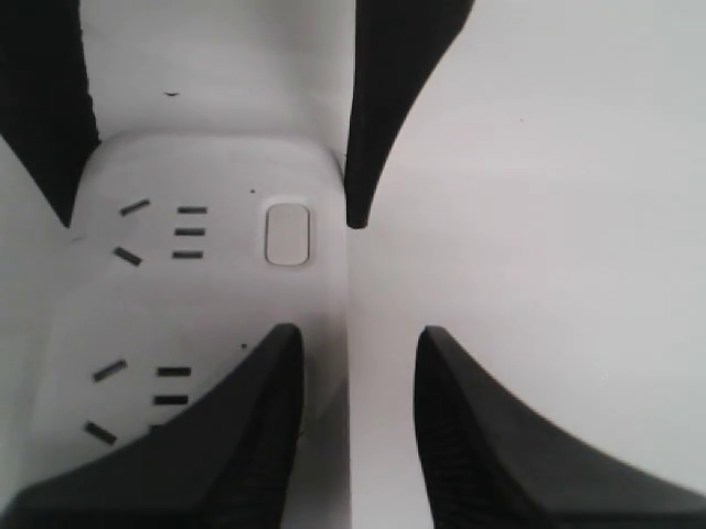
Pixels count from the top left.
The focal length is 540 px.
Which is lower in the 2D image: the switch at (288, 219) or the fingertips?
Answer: In the 2D image, the fingertips appear lower than the switch at (288, 219).
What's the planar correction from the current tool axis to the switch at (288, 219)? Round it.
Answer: It's 2 cm left and 3 cm up in the gripper's frame.
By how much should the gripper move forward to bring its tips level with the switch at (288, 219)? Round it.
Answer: 4 cm.
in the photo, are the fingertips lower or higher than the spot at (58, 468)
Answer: The fingertips are higher in the photo.
